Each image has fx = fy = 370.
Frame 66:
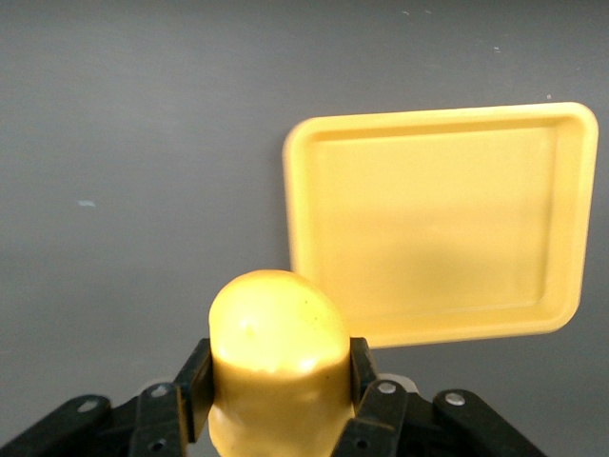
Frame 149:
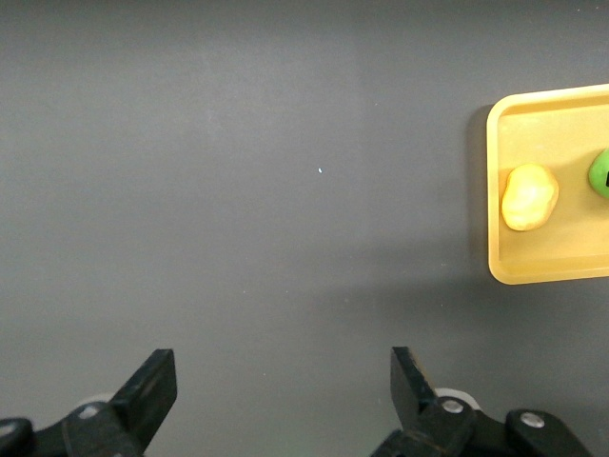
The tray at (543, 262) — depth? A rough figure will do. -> roughly 55 cm
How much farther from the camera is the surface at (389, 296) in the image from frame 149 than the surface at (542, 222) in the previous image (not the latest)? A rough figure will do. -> 14 cm
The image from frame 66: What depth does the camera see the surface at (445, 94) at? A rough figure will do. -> roughly 40 cm
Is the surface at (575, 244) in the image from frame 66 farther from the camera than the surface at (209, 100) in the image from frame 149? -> no
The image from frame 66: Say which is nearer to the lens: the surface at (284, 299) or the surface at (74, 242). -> the surface at (284, 299)
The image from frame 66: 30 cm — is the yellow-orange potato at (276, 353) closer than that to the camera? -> yes
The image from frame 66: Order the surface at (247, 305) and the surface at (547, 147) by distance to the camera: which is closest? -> the surface at (247, 305)
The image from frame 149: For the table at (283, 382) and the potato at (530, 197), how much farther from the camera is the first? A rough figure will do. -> roughly 12 cm
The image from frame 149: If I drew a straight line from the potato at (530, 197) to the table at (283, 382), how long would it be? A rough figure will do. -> roughly 46 cm
